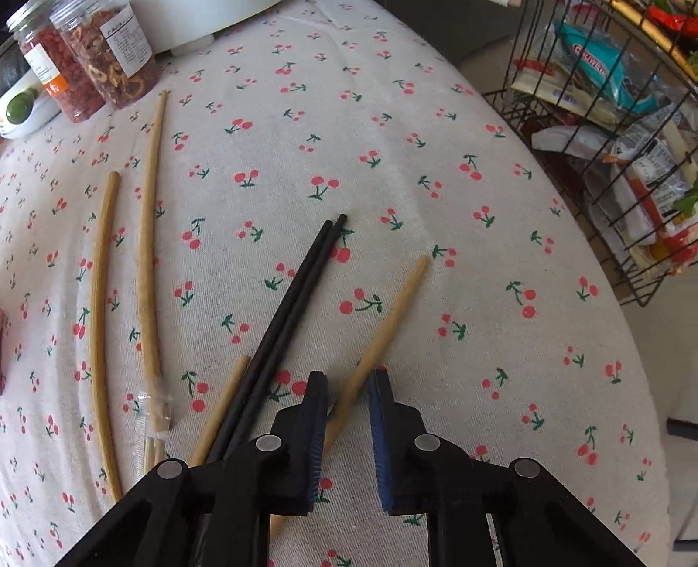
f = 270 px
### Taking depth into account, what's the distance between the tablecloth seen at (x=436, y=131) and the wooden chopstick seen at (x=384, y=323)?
Around 12 centimeters.

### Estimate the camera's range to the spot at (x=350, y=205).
Around 15 centimeters.

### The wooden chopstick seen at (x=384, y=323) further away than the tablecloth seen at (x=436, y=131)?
No.

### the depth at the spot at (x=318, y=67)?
Around 19 centimeters.

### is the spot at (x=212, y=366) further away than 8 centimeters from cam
Yes.

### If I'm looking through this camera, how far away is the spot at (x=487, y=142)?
Around 17 centimeters.

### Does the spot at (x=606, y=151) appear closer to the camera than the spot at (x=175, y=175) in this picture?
No.

